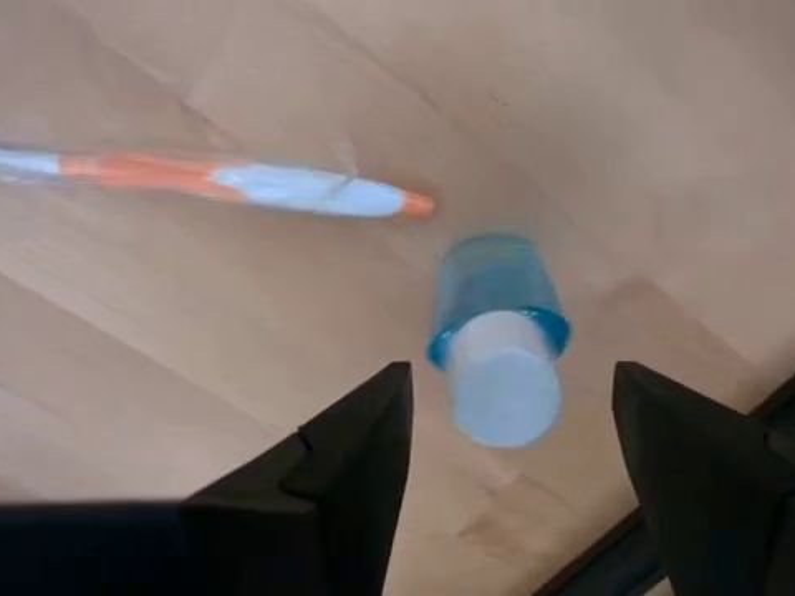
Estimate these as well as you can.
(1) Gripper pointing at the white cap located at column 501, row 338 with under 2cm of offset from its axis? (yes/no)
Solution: yes
